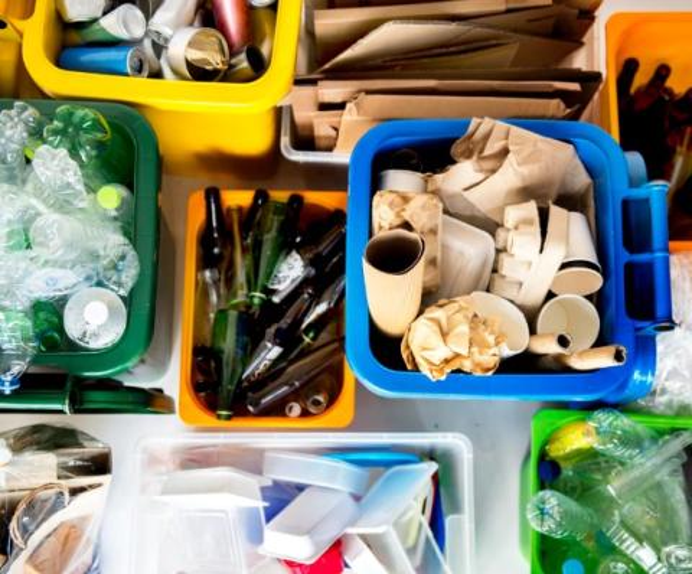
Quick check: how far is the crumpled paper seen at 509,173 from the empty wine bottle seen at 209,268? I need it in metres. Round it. Roughly 0.5 metres in a straight line.
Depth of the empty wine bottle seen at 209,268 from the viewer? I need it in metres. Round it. The depth is 1.8 metres.
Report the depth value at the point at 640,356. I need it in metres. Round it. Roughly 1.6 metres from the viewpoint.
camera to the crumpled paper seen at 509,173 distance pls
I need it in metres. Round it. It's about 1.5 metres away.
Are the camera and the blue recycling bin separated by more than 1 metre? yes
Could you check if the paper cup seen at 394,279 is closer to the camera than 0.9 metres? no
